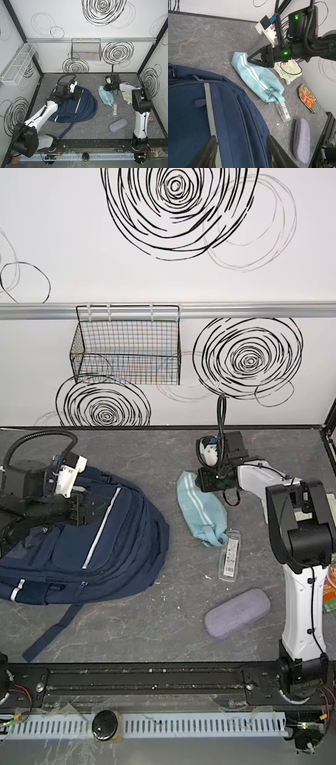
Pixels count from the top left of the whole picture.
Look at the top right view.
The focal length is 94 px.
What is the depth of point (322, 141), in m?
0.457
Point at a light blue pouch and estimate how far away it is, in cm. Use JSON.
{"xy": [257, 78], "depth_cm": 37.0}
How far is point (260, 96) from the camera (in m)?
0.368
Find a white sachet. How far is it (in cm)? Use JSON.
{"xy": [287, 70], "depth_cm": 55.1}
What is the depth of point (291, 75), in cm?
54.3
